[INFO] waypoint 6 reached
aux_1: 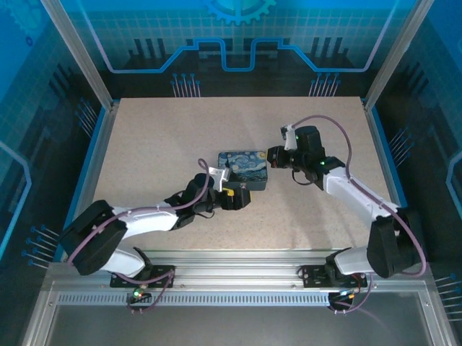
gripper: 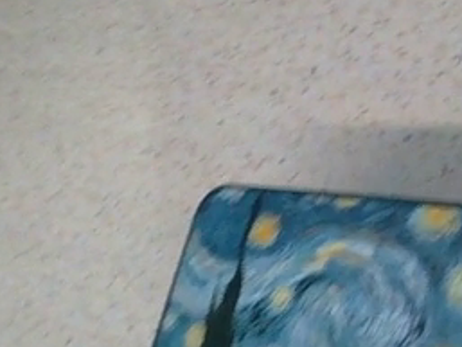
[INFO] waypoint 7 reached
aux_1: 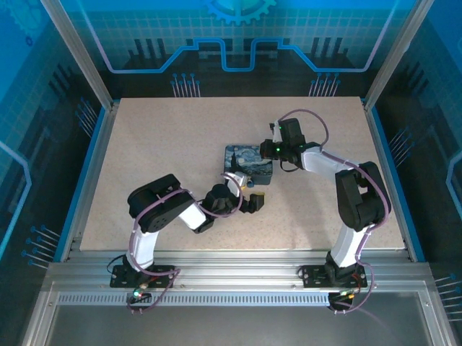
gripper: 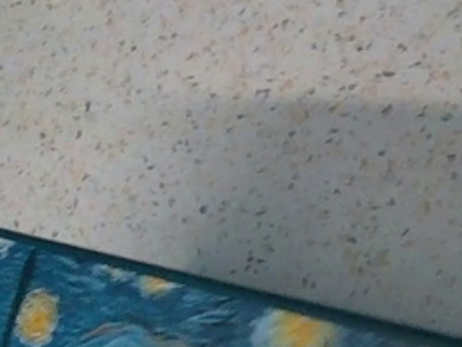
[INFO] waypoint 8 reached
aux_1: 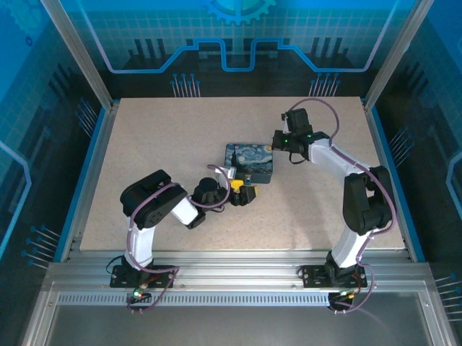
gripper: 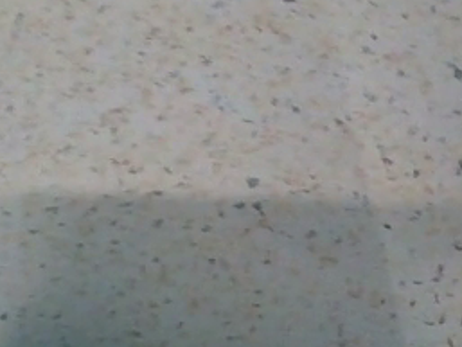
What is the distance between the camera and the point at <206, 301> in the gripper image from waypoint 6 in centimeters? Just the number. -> 26.2
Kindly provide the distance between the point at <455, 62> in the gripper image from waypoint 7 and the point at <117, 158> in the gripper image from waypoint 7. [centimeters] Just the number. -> 13.4
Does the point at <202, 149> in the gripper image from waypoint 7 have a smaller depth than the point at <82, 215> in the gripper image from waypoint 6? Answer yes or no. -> Yes
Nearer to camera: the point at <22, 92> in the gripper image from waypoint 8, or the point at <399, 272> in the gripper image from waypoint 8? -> point at <399, 272> in the gripper image from waypoint 8
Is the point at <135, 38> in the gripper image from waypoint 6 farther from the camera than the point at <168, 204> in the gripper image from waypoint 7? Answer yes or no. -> Yes
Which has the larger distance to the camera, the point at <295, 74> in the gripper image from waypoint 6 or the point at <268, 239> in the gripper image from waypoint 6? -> point at <295, 74> in the gripper image from waypoint 6
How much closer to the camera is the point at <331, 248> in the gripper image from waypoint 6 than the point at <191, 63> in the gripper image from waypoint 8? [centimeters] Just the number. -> 4.4
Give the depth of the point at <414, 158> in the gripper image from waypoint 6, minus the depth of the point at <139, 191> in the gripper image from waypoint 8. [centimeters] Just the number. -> 4.8
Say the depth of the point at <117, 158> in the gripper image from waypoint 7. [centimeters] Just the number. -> 27.6
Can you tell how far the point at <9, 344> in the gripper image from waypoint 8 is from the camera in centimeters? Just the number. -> 27.2
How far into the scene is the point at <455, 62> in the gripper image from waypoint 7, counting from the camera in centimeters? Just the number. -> 19.8
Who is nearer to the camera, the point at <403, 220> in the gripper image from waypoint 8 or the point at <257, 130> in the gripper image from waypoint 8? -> point at <403, 220> in the gripper image from waypoint 8
